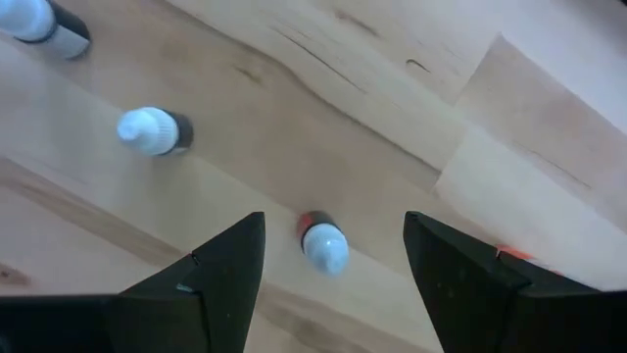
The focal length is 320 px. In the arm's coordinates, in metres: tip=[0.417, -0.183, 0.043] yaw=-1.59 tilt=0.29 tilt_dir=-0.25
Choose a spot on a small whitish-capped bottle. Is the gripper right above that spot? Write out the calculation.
Small whitish-capped bottle: at (323, 245)
Where the gripper would land: (325, 204)
Offset right in the picture ≈ -0.006 m
Offset up in the picture ≈ -0.009 m
Picture right, in the arm's axes = (cos(yaw), sin(yaw)) = (cos(-1.59), sin(-1.59)) = (-0.019, -1.000)
Picture up, in the arm's axes = (-sin(yaw), cos(yaw)) = (1.000, -0.019)
Move = offset right · picture right + offset up · picture up = -0.006 · (-0.019, -1.000) + (-0.009) · (1.000, -0.019) = (-0.009, 0.006) m
Target = tip + move = (0.417, -0.183) + (-0.009, 0.006) = (0.408, -0.177) m
Distance to move = √((-0.009)² + 0.006²) = 0.011 m
Lined up (within 0.02 m)? 0.011 < 0.02, so yes
